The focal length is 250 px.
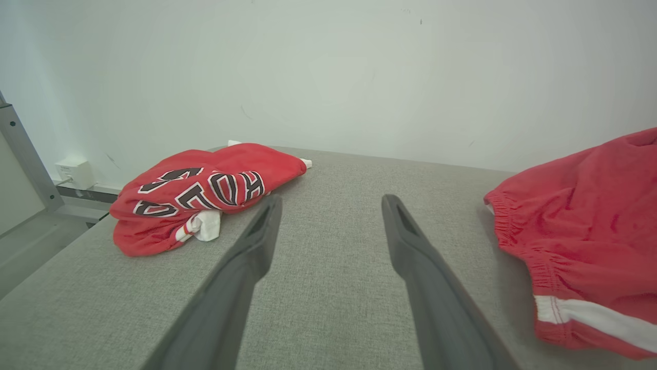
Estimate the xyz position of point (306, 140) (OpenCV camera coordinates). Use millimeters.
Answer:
(-52, -99, 650)

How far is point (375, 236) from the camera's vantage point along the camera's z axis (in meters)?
0.265

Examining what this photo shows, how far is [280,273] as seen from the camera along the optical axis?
0.737 feet

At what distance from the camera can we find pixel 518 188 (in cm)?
29.8

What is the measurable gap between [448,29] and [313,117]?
34.6cm

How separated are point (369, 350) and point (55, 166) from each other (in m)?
1.129

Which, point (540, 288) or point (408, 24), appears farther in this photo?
point (408, 24)

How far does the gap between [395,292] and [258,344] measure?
0.116 m

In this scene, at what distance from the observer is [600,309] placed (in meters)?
0.160

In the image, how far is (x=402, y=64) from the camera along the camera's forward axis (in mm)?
545

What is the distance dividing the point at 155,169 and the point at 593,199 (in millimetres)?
505

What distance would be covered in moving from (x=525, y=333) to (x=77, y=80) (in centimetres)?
103.9

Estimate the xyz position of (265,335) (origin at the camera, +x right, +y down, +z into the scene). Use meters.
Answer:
(-0.045, 0.117, 0.183)

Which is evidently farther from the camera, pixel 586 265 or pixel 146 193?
pixel 146 193

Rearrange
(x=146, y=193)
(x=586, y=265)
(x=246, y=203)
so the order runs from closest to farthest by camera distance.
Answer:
(x=586, y=265) → (x=146, y=193) → (x=246, y=203)

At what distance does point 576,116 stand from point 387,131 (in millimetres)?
428

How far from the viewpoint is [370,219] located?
11.33 inches

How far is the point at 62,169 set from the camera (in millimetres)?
784

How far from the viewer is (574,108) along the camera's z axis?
53.7cm

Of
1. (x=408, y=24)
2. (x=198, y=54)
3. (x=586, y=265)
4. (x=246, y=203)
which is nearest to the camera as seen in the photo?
(x=586, y=265)

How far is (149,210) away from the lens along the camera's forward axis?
24.4cm

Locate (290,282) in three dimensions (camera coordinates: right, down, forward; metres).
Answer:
(-0.032, 0.091, 0.218)

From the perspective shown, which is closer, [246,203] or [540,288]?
[540,288]
